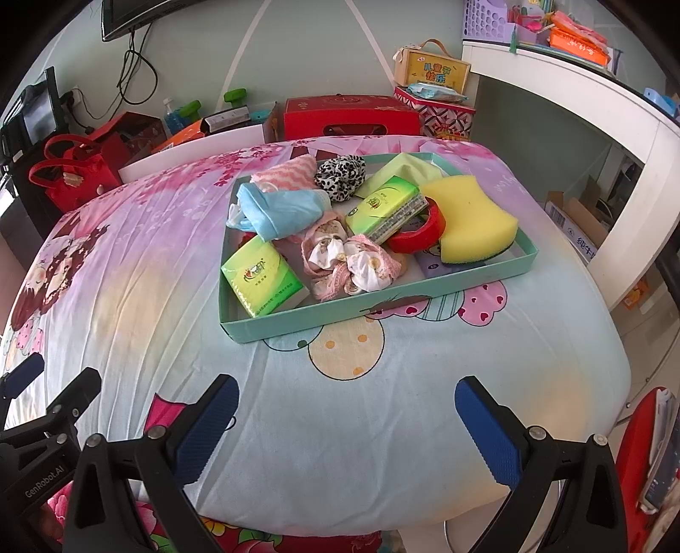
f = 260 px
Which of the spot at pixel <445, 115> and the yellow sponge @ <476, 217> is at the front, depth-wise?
the yellow sponge @ <476, 217>
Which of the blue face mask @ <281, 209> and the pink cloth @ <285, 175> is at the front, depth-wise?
the blue face mask
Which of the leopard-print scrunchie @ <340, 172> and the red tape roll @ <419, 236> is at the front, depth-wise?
the red tape roll
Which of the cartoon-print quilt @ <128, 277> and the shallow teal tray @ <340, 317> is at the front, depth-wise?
the shallow teal tray
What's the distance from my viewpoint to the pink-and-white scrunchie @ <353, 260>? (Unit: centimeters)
17.7 cm
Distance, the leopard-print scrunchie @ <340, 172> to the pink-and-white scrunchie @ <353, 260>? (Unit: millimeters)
146 mm
